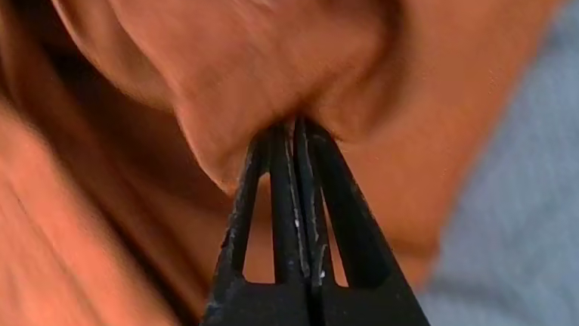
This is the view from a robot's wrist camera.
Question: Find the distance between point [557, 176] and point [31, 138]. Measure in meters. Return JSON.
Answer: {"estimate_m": 0.189}

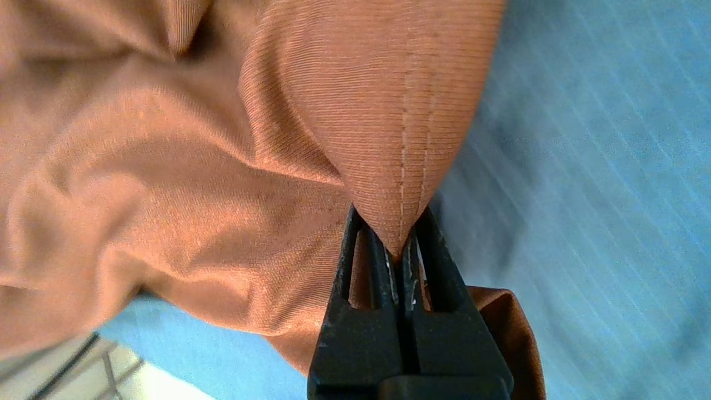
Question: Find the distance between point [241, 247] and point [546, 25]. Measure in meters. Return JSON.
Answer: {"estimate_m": 0.138}

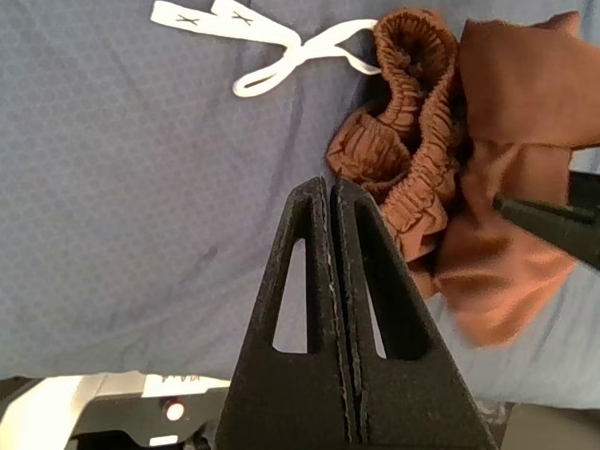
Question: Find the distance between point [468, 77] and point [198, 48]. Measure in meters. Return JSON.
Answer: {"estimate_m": 0.173}

